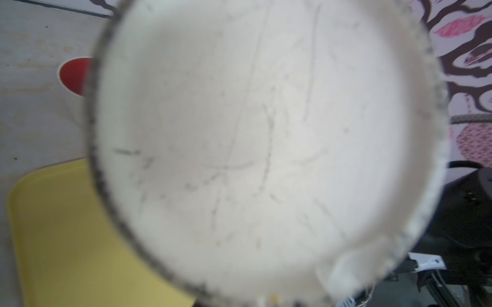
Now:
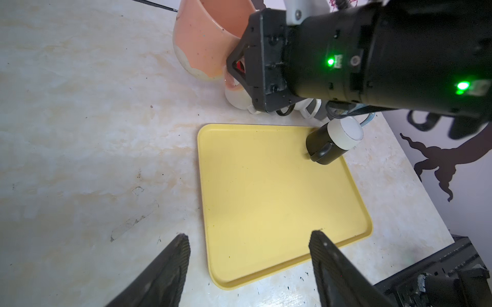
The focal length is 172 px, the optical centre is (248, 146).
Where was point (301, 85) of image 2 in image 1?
moved
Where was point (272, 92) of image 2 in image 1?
moved
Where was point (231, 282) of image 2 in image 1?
out of view
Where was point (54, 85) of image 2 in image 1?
out of view
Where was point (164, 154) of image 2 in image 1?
out of view
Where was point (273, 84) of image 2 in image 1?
moved
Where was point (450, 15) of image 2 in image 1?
moved
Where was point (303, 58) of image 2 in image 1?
moved
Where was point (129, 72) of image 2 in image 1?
out of view
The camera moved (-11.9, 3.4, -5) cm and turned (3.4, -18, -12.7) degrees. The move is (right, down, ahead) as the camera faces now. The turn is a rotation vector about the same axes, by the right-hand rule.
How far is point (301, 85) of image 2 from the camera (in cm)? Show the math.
In image 1: it moved, so can't triangulate
Estimated depth ≈ 13.4 cm
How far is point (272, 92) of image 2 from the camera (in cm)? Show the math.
In image 1: it moved, so can't triangulate
Estimated depth ≈ 13.7 cm
